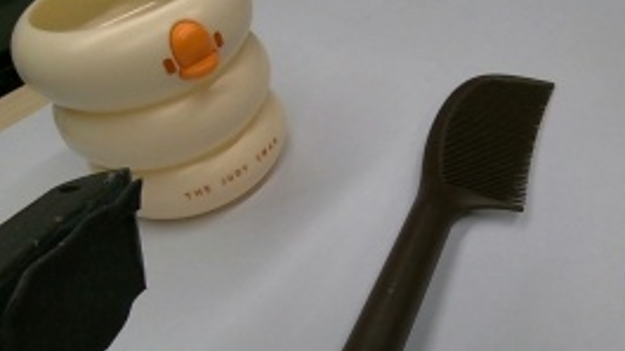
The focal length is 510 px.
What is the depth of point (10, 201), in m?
0.285
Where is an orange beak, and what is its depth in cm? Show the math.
Position in the image: (192, 45)
Endpoints: (187, 18), (199, 76)
Size in pixels = √((199 − 187)² + (76 − 18)²) = 59 px
Real size ≈ 2.2 cm
Depth = focal length × real size / size in pixels = 510 × 2.2 / 59 = 19.0 cm
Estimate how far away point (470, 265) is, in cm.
20.6
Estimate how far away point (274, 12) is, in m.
0.401
